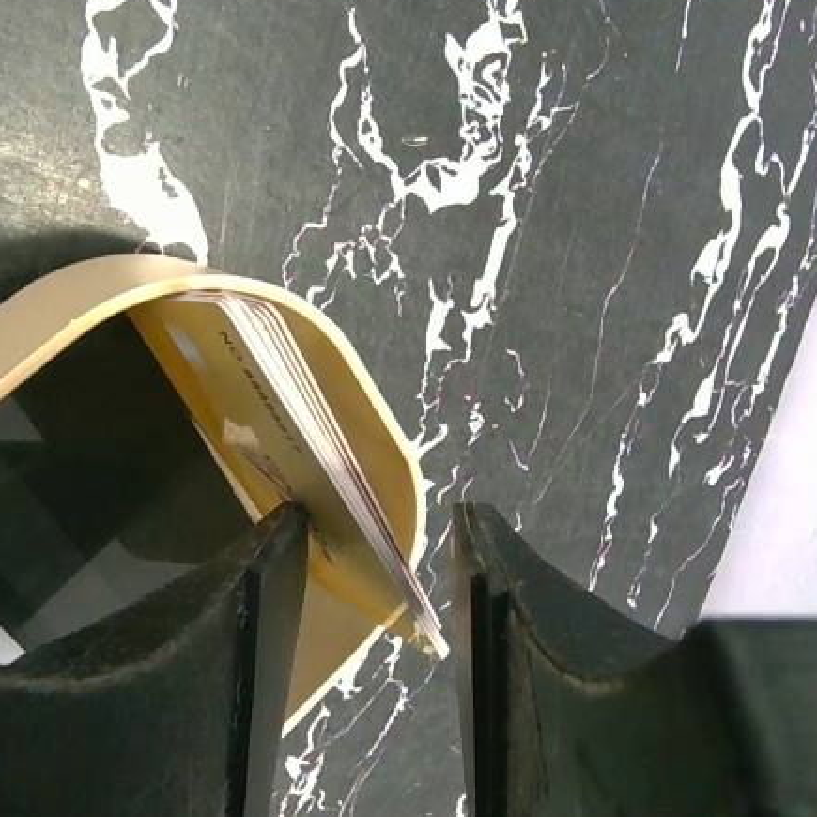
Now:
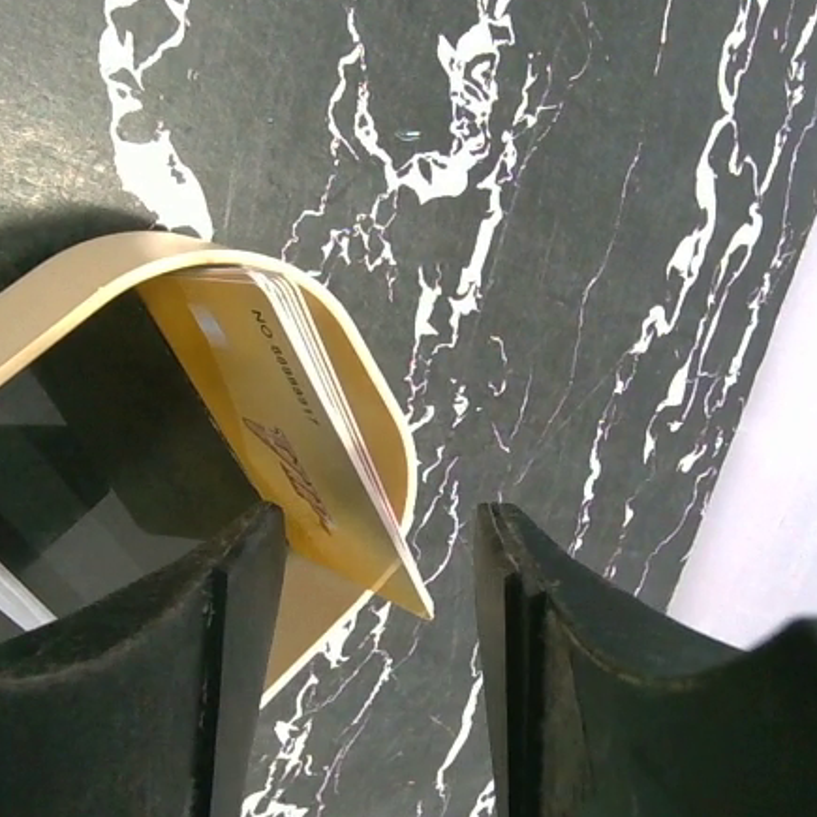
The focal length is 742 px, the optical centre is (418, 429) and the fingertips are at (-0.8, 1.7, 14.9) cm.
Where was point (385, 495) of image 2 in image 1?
[386, 521]
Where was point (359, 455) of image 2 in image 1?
[354, 481]
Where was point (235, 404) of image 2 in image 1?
[225, 430]
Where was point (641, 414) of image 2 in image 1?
[665, 426]
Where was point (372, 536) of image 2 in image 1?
[372, 565]
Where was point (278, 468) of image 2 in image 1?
[275, 495]
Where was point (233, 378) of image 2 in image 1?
[219, 403]
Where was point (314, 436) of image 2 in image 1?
[300, 464]
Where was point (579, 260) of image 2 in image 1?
[598, 267]
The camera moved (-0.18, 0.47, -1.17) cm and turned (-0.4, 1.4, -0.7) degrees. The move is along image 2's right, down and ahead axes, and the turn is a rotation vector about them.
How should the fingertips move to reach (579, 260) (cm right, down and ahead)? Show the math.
Same point in image 1: (598, 267)
Lens distortion: small
With the camera's turn undone = (598, 267) rotated by (0.4, -1.4, 0.7) degrees = (581, 265)
Disparity in y = 265 − 260 = 5 px, too small to triangulate
Estimated depth ≈ 26.2 cm
Right of the camera = (x − centre x) × depth ÷ focal length = (579 − 418) × 26.2 ÷ 742 = 5.7 cm
Down from the camera = (y − centre y) × depth ÷ focal length = (260 − 429) × 26.2 ÷ 742 = -6.0 cm
From the fingertips = (right, down, depth) − fingertips = (5.7, -6.0, 26.2) − (-0.8, 1.7, 14.9) = (6.5, -7.7, 11.3) cm
Would the fingertips close on that exact spot? no
